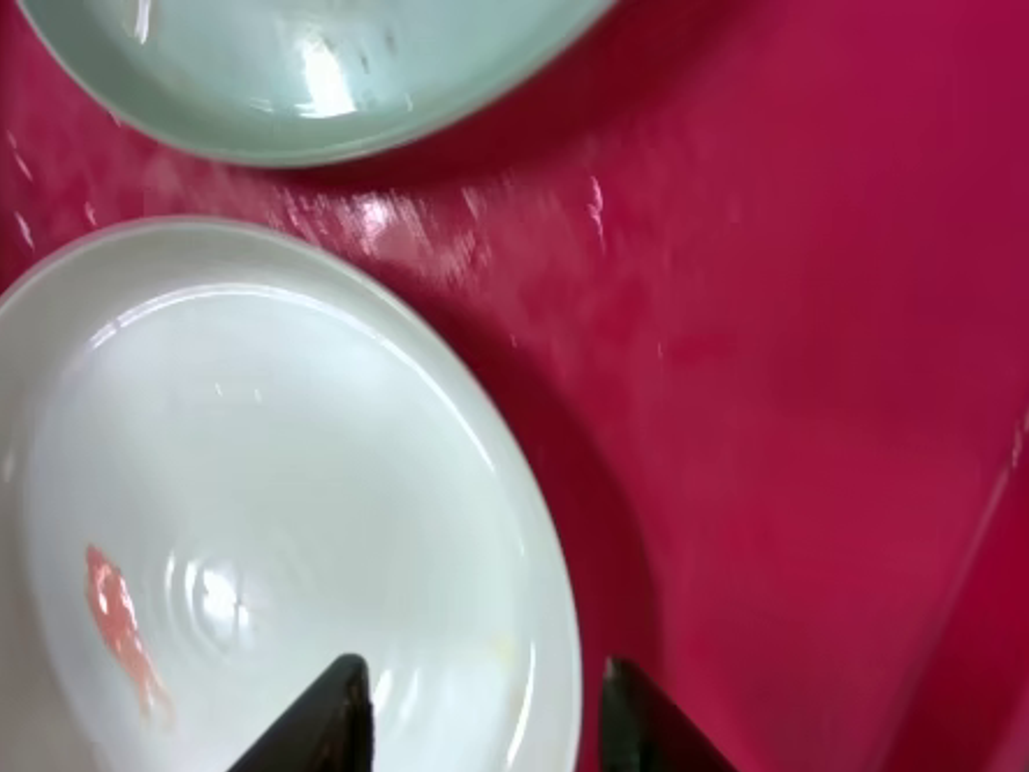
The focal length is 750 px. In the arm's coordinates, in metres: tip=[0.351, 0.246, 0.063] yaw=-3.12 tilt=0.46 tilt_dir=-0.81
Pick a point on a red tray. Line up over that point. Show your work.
Red tray: pixel (807, 256)
Spot straight below the gripper: (590, 550)
Offset right in the picture ~ 0.040 m
Offset up in the picture ~ 0.060 m
Picture right, in the arm's axes = (cos(yaw), sin(yaw)) = (cos(-3.12), sin(-3.12)) = (-1.000, -0.022)
Picture up, in the arm's axes = (-sin(yaw), cos(yaw)) = (0.022, -1.000)
Move = offset right * picture right + offset up * picture up = 0.040 * (-1.000, -0.022) + 0.060 * (0.022, -1.000) = (-0.039, -0.061) m
Target = tip + move = (0.351, 0.246) + (-0.039, -0.061) = (0.312, 0.185) m
Length of the move = sqrt((-0.039)**2 + (-0.061)**2) = 0.072 m
Lined up before the move (within 0.02 m)? 0.072 >= 0.02, so no
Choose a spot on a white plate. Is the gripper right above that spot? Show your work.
White plate: pixel (216, 418)
Spot straight below the gripper: (590, 550)
Offset right in the picture ~ -0.093 m
Offset up in the picture ~ 0.025 m
Picture right, in the arm's axes = (cos(yaw), sin(yaw)) = (cos(-3.12), sin(-3.12)) = (-1.000, -0.022)
Picture up, in the arm's axes = (-sin(yaw), cos(yaw)) = (0.022, -1.000)
Move = offset right * picture right + offset up * picture up = -0.093 * (-1.000, -0.022) + 0.025 * (0.022, -1.000) = (0.094, -0.023) m
Target = tip + move = (0.351, 0.246) + (0.094, -0.023) = (0.445, 0.223) m
Length of the move = sqrt(0.094**2 + (-0.023)**2) = 0.097 m
Lined up (within 0.02 m)? 0.097 >= 0.02, so no
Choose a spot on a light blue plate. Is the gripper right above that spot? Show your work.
Light blue plate: pixel (267, 82)
Spot straight below the gripper: (590, 550)
Offset right in the picture ~ -0.078 m
Offset up in the picture ~ 0.104 m
Picture right, in the arm's axes = (cos(yaw), sin(yaw)) = (cos(-3.12), sin(-3.12)) = (-1.000, -0.022)
Picture up, in the arm's axes = (-sin(yaw), cos(yaw)) = (0.022, -1.000)
Move = offset right * picture right + offset up * picture up = -0.078 * (-1.000, -0.022) + 0.104 * (0.022, -1.000) = (0.080, -0.102) m
Target = tip + move = (0.351, 0.246) + (0.080, -0.102) = (0.431, 0.144) m
Length of the move = sqrt(0.080**2 + (-0.102)**2) = 0.130 m
Lined up (within 0.02 m)? 0.130 >= 0.02, so no
